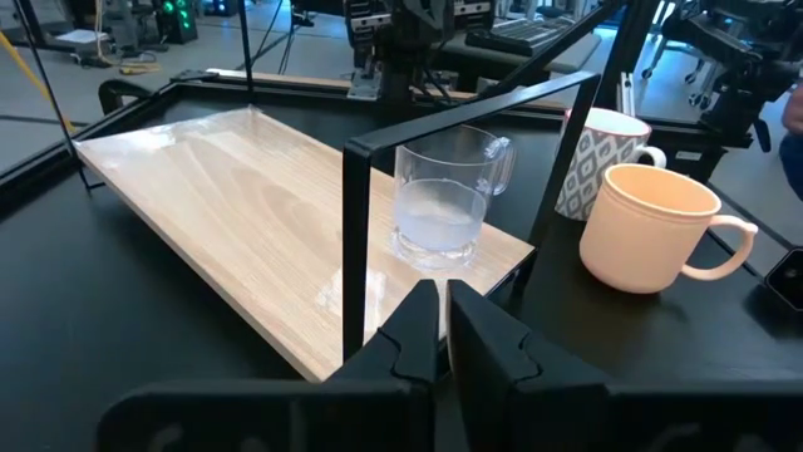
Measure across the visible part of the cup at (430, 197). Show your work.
Physical size ≈ 6.4 cm
Edge pixels: (395, 196), (489, 199)
Apparent size = √((489 − 395)² + (199 − 196)²) = 94 px
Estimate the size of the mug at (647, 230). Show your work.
Physical size ≈ 12.8 cm
Edge pixels: (592, 211), (741, 264)
Apparent size = √((741 − 592)² + (264 − 211)²) = 158 px
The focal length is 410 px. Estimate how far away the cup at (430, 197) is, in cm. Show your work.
Distance = focal length × physical size / apparent size = 410 × 6.4 / 94 = 27.9 cm
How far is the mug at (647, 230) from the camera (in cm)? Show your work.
Distance = focal length × physical size / apparent size = 410 × 12.8 / 158 = 33.2 cm
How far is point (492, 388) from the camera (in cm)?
6.7
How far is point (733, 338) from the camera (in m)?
0.326
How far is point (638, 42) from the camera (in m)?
0.634
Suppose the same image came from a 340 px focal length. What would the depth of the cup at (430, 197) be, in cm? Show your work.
Distance = focal length × physical size / apparent size = 340 × 6.4 / 94 = 23.1 cm
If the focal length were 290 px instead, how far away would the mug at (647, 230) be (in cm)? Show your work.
Distance = focal length × physical size / apparent size = 290 × 12.8 / 158 = 23.5 cm
